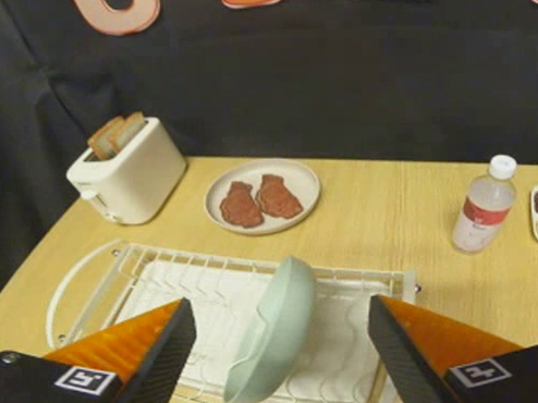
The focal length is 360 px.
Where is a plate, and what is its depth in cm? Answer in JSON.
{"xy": [303, 183], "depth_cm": 58.5}
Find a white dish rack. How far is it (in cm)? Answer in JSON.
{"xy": [337, 390], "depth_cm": 32.5}
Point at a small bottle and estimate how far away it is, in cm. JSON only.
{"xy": [491, 194], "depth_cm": 33.1}
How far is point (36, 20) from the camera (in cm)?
66.6
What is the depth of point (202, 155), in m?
0.791
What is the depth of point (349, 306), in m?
0.404
